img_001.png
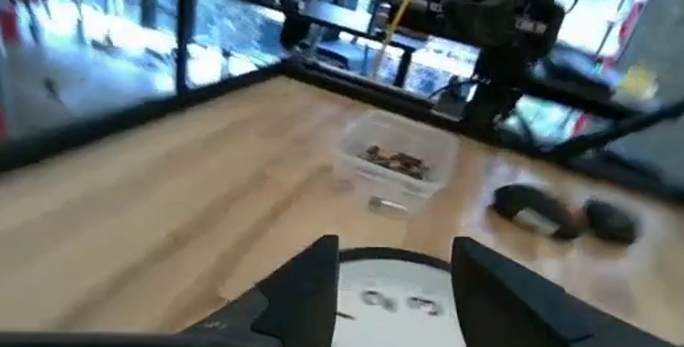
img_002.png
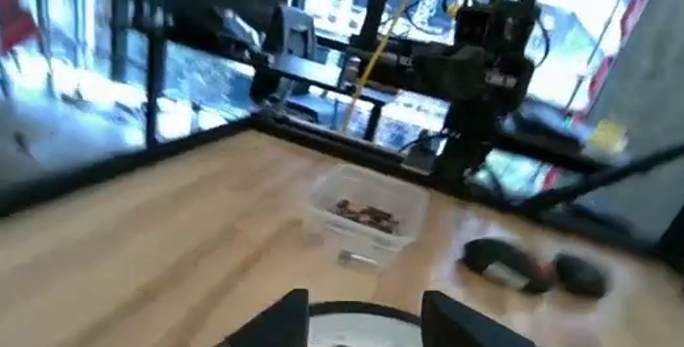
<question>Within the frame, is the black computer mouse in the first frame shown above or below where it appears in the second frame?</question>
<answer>above</answer>
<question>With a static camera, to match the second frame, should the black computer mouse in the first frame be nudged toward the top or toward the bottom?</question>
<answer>toward the bottom</answer>
